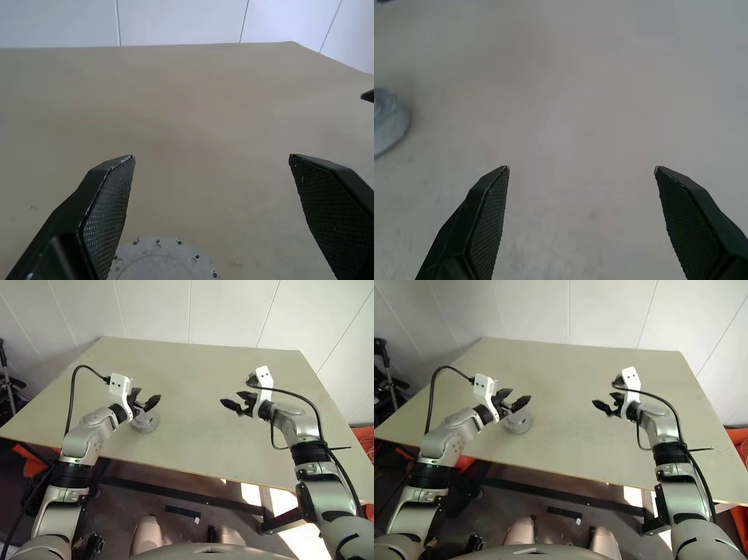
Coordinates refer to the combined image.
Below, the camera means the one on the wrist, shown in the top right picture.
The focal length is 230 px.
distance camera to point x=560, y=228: 174 millimeters.
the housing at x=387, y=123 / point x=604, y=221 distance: 267 millimeters.
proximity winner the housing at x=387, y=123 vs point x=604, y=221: Point x=604, y=221.
